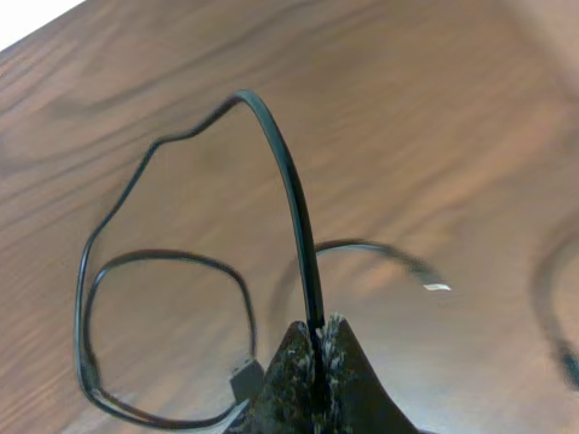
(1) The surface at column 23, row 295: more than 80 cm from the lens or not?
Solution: No
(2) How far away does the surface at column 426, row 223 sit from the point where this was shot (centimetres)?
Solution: About 32.2 cm
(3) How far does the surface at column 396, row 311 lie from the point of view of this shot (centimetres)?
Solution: About 31.7 cm
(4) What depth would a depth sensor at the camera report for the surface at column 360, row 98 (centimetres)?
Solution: About 33.3 cm
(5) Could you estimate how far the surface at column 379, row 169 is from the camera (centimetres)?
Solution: About 32.7 cm
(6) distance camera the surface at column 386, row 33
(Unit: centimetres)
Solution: About 33.7 cm
